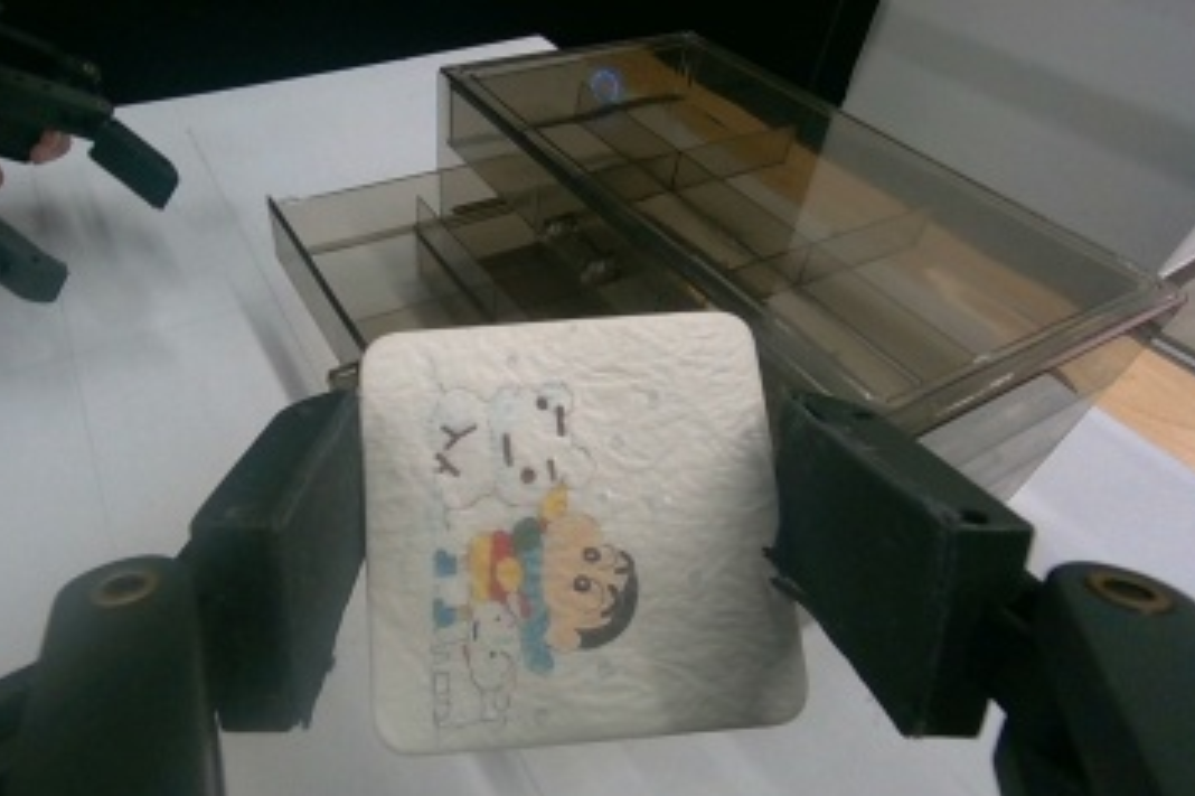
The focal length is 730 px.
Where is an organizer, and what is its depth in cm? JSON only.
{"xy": [652, 183], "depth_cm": 27.7}
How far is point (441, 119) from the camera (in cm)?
30.9
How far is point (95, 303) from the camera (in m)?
0.343
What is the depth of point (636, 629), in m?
0.085
